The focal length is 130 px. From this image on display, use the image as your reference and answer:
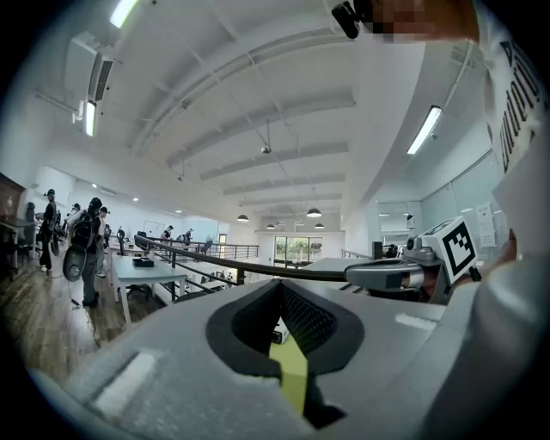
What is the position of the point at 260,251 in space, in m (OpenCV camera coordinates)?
(-1.017, 2.145, 7.392)

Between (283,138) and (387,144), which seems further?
(283,138)

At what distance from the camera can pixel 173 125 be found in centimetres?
220.7

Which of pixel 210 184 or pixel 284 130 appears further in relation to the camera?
pixel 210 184

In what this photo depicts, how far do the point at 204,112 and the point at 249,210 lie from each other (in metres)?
5.736

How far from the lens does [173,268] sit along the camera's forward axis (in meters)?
1.510

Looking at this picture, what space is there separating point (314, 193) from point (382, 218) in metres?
3.317

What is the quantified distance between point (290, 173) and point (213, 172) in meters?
2.979

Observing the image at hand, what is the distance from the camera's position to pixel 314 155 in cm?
342.8

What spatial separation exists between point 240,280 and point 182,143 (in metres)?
3.880

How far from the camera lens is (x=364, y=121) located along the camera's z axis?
155.4cm

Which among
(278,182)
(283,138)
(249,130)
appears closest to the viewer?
(249,130)

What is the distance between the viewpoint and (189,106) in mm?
1672

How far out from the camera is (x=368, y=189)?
2.037m

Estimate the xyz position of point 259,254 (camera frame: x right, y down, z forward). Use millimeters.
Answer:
(-1120, 2353, 7377)

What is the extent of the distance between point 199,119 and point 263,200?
477.4cm

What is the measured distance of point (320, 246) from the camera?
698.1 centimetres

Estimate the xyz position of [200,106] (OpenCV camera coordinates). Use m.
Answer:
(-1.553, -2.168, 1.912)

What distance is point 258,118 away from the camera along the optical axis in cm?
235.8

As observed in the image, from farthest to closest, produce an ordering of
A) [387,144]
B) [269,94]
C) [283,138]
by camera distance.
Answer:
[283,138]
[269,94]
[387,144]

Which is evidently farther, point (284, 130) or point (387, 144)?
point (284, 130)

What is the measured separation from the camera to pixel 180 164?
3862 mm

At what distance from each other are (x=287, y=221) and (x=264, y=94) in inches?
242.83
